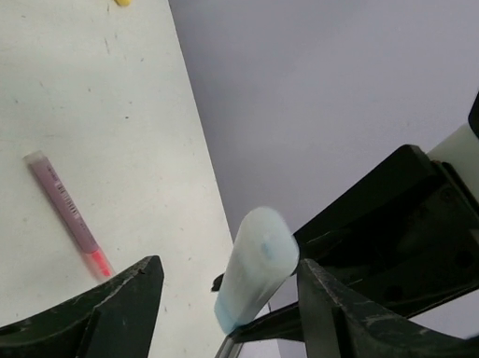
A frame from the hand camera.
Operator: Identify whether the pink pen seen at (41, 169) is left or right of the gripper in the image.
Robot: Left, that's it.
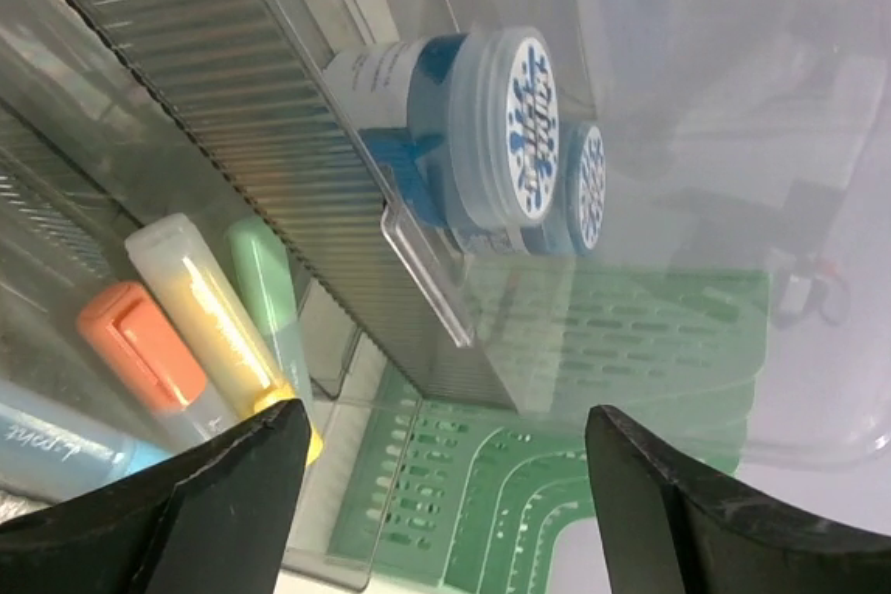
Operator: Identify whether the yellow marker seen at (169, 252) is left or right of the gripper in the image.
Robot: Left, that's it.
